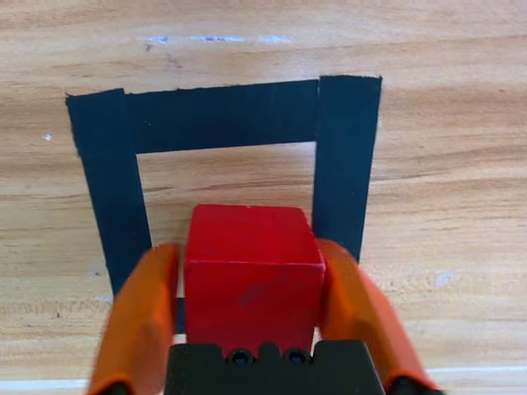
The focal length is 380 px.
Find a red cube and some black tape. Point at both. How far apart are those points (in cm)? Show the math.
Red cube: pixel (253, 262), depth ≈ 10.7 cm
Black tape: pixel (348, 96), depth ≈ 12.3 cm
Difference across the image ≈ 6.2 cm
Depth difference = 12.3 − 10.7 = 1.6 cm
Total distance = √(difference across the image² + depth difference²) = √(6.2² + 1.6²) = 6.4 cm
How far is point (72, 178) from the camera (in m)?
0.137
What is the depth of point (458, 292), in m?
0.157
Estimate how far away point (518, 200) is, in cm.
13.8
